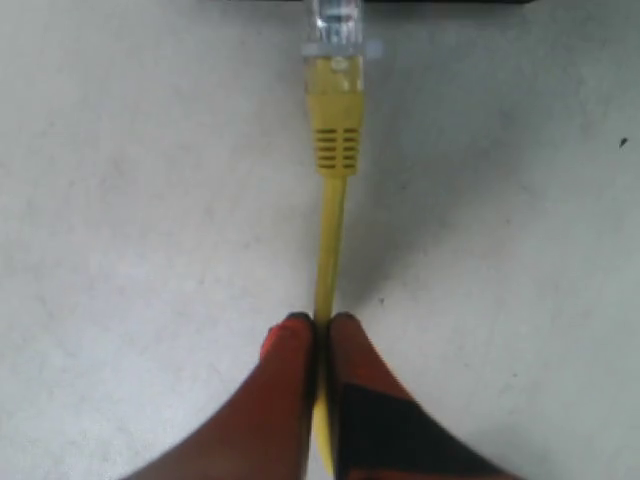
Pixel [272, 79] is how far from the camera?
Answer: Depth: 0.124m.
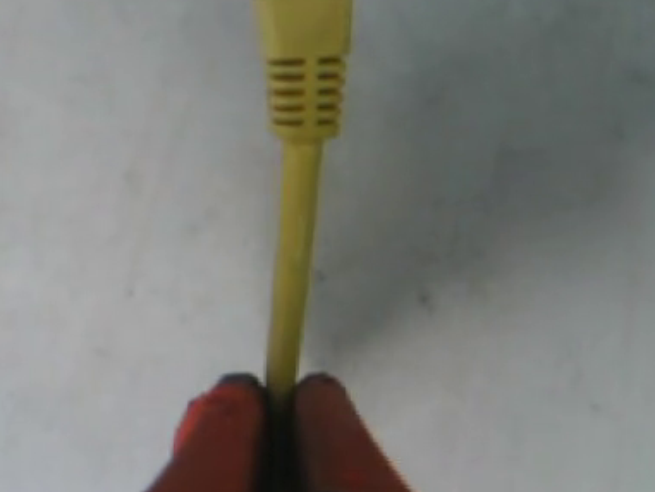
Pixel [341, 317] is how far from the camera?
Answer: Depth: 0.144m.
